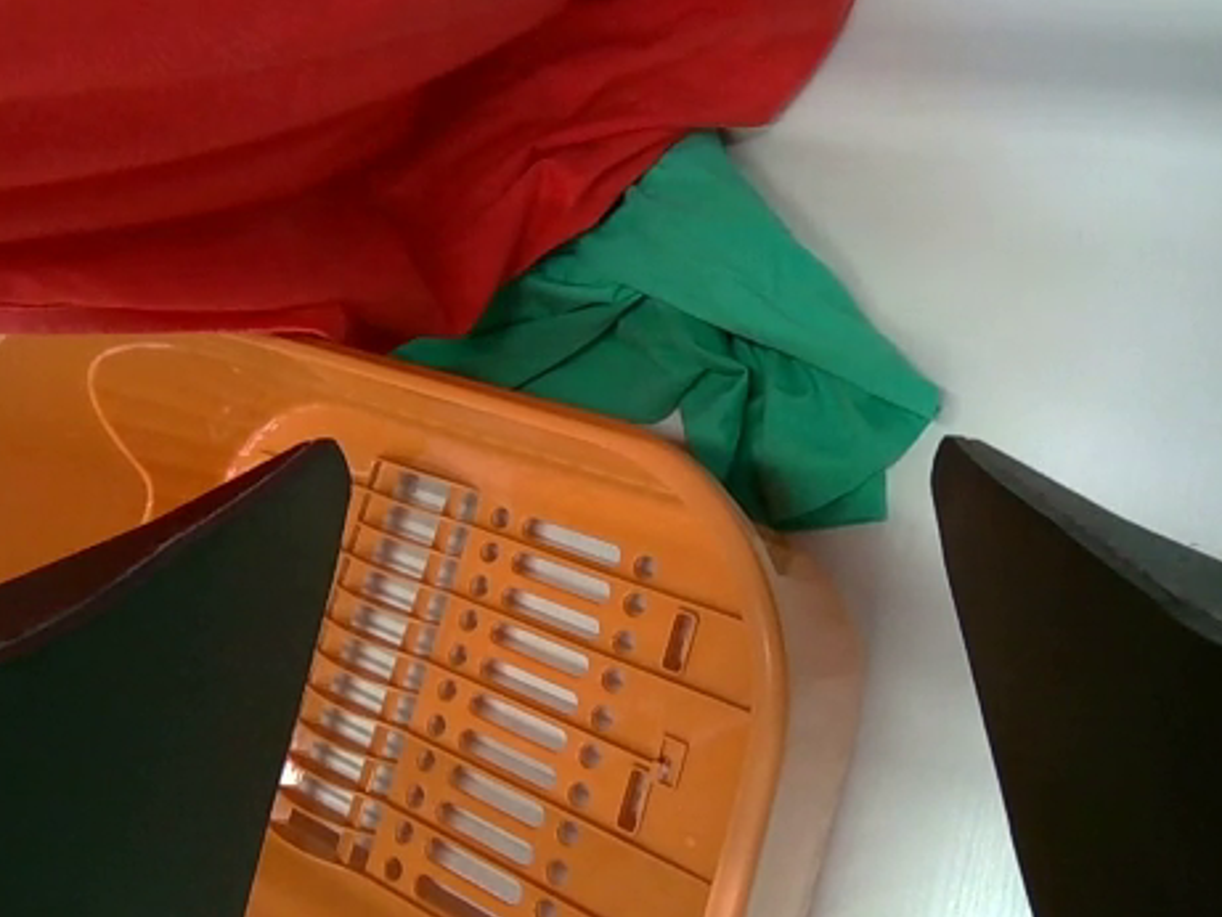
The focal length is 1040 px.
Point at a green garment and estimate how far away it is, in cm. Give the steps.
Position in the image: (685, 308)
Endpoints: (562, 250), (803, 529)
Size in the image = sqrt((803 - 562)**2 + (529 - 250)**2) = 369 px
True size ~ 16.1 cm
Distance from the camera = focal length * true size / size in the image = 1040 * 16.1 / 369 = 45.4 cm
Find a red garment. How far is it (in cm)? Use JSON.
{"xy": [385, 35], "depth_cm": 28.4}
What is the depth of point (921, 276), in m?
0.44
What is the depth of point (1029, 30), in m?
0.44
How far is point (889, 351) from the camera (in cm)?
41.4
